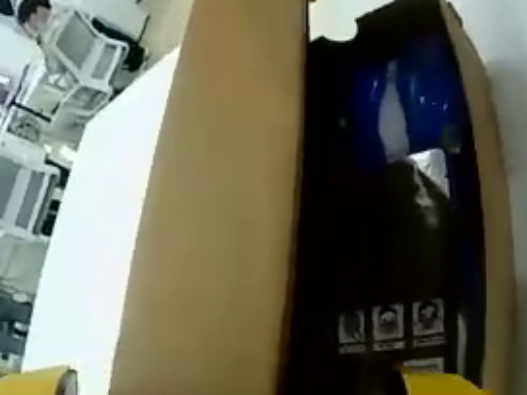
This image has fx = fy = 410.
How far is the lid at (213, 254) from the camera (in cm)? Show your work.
True size ≈ 4.2 cm
Opposite edges: (134, 245), (292, 263)
Apparent size = √((292 - 134)² + (263 - 245)²) = 159 px
Depth = focal length × true size / apparent size = 410 × 4.2 / 159 = 10.8 cm
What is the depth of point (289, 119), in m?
0.11
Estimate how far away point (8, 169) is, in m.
2.37
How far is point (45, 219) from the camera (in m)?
2.58
